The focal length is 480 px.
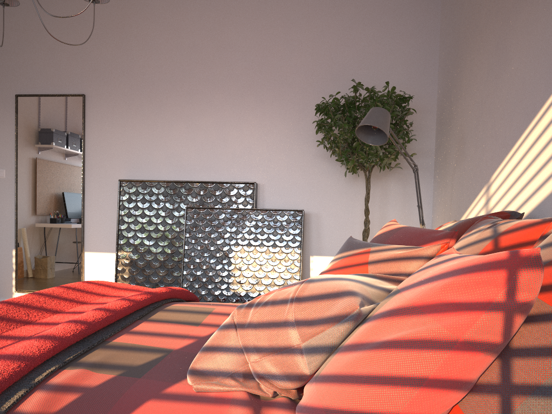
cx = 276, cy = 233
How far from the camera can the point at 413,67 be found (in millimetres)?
3983

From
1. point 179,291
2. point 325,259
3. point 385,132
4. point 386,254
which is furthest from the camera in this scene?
point 325,259

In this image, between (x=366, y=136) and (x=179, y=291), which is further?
(x=366, y=136)

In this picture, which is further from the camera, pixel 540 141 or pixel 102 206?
pixel 102 206

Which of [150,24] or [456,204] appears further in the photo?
[150,24]

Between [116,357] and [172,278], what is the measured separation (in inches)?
108

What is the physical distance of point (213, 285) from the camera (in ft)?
13.3

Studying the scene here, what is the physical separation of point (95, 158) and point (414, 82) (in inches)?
114

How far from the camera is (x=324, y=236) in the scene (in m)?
4.14

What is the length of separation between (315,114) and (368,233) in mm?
1157

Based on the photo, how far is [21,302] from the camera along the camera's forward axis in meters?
1.78

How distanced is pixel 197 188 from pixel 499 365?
11.6 feet

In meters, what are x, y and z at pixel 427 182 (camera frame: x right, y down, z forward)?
(1.27, -0.43, 4.01)

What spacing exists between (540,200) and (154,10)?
3.70 m

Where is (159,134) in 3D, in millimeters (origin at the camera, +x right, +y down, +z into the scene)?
(-1051, -889, 4297)

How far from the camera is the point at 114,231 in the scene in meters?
4.40

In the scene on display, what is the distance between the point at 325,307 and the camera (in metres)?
1.16

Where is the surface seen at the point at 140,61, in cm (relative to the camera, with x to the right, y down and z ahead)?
(-122, -155, 429)

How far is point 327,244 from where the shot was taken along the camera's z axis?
13.6ft

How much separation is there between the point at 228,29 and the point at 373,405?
13.0 ft

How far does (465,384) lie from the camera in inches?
33.9

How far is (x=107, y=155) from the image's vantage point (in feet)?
14.3

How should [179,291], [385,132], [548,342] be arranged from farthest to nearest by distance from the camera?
[385,132] → [179,291] → [548,342]
